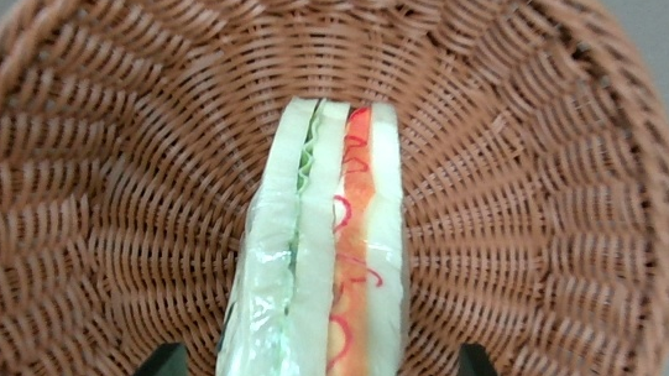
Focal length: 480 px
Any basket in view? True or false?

true

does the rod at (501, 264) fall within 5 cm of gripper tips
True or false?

I don't see the rod anywhere in the frame.

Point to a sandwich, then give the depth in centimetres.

(320, 316), 14.3 cm

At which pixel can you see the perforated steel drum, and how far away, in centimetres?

This photo doesn't show any perforated steel drum.

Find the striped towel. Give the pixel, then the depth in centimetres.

I don't see any striped towel in this image.

